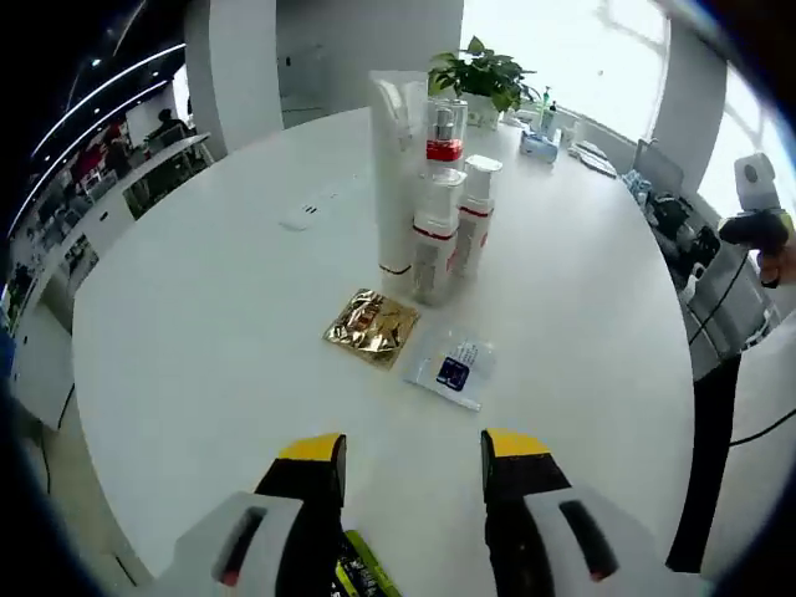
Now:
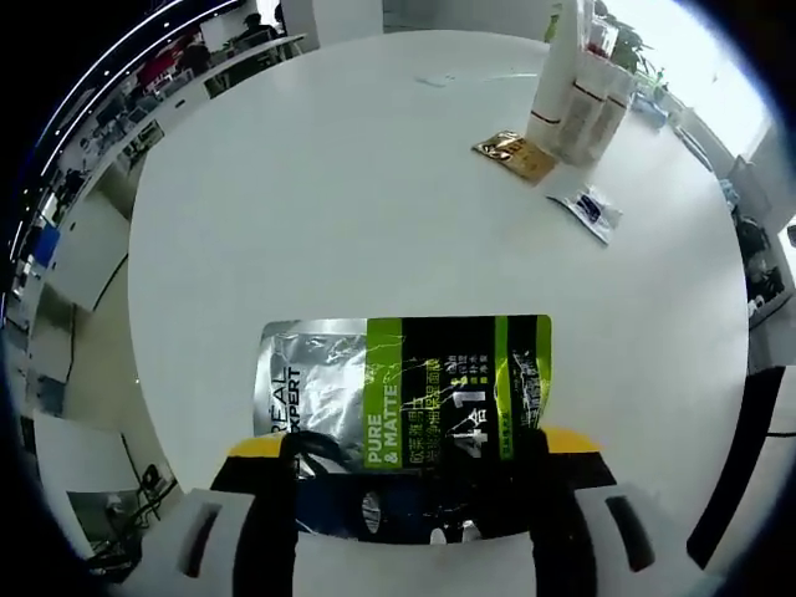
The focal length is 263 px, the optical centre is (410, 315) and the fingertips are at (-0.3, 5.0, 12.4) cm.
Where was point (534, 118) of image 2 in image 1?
[383, 272]
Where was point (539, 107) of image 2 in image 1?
[384, 260]
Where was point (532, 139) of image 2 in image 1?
[390, 291]
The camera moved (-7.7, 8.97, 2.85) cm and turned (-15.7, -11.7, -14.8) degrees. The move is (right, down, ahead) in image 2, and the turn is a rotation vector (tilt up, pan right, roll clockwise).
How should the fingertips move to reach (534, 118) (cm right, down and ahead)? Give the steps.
Match in image 1: (383, 272)
Lens distortion: too large to triangulate
Depth by eye ≈ 17.0 cm
Right of the camera ≈ 11.4 cm
Down from the camera ≈ -18.0 cm
Offset = (right, down, depth) - fingertips = (11.4, -18.0, 17.0) - (-0.3, 5.0, 12.4) = (11.7, -23.0, 4.6) cm
Between the fingers? no
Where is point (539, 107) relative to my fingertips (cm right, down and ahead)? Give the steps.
Match in image 1: (384, 260)
Lens distortion: too large to triangulate
Depth by eye ≈ 15.6 cm
Right of the camera ≈ 11.4 cm
Down from the camera ≈ -18.4 cm
Offset = (right, down, depth) - fingertips = (11.4, -18.4, 15.6) - (-0.3, 5.0, 12.4) = (11.7, -23.4, 3.2) cm
Between the fingers? no
